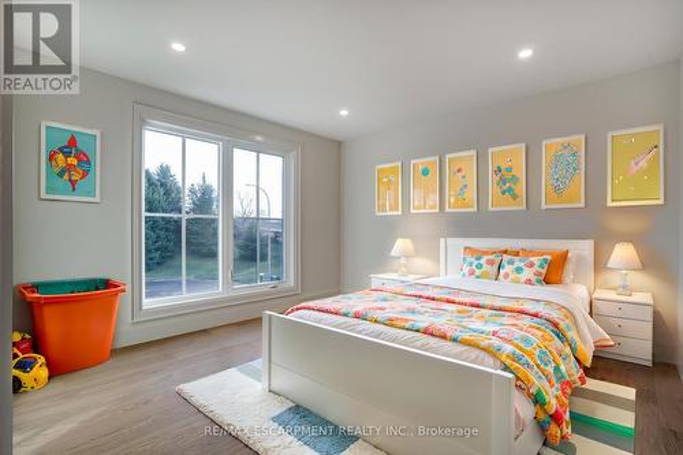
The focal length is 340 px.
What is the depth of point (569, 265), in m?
3.167
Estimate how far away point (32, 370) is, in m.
2.309
